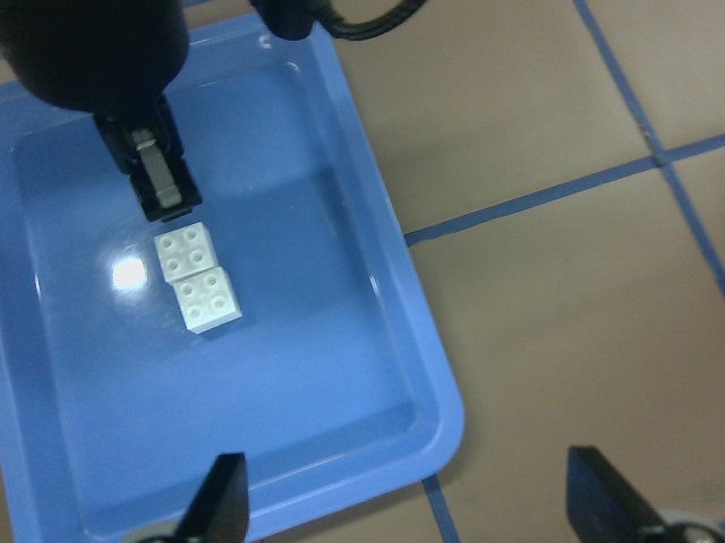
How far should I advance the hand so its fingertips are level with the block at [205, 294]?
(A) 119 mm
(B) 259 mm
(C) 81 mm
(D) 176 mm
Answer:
(D)
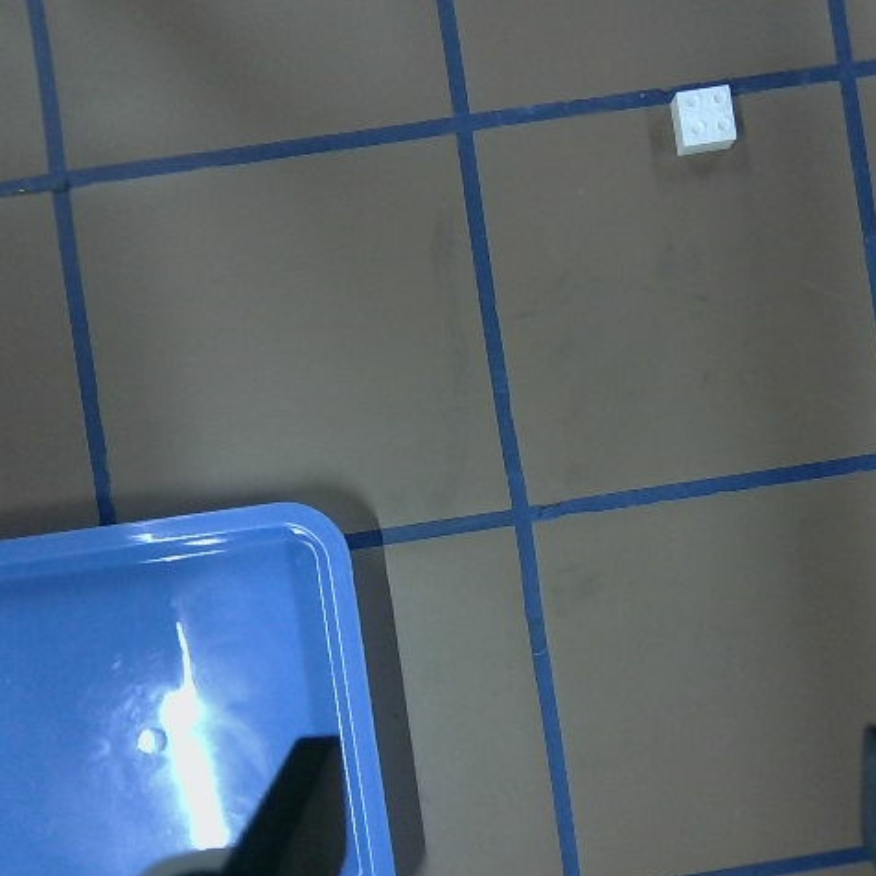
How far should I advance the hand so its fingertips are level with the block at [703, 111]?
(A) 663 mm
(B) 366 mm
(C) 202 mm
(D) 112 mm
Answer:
(B)
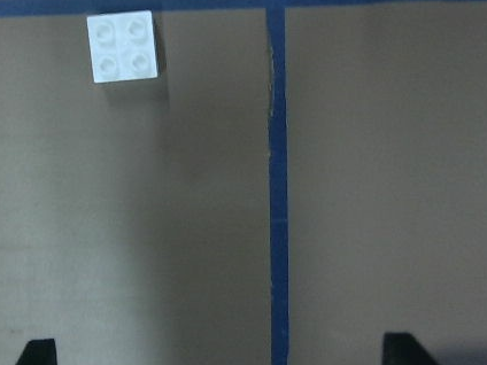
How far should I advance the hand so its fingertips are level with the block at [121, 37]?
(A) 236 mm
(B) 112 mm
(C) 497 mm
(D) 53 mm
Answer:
(B)
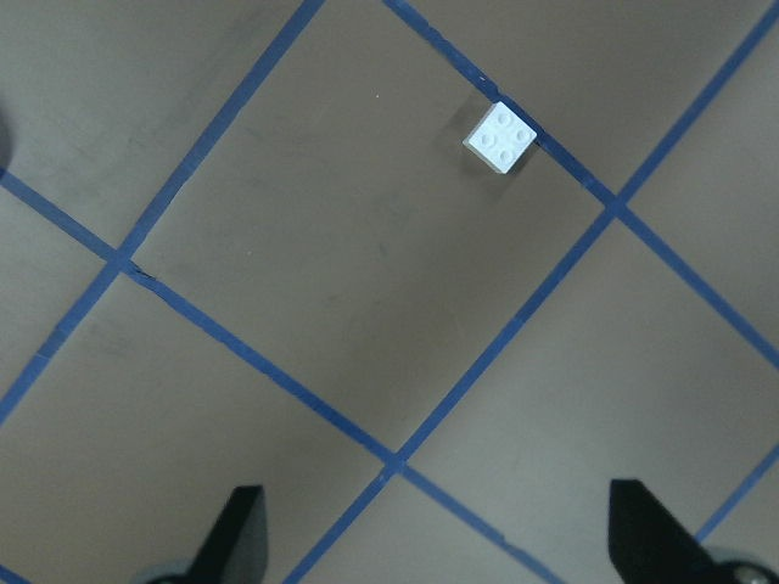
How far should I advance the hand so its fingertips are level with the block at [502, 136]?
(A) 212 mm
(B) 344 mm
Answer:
(A)
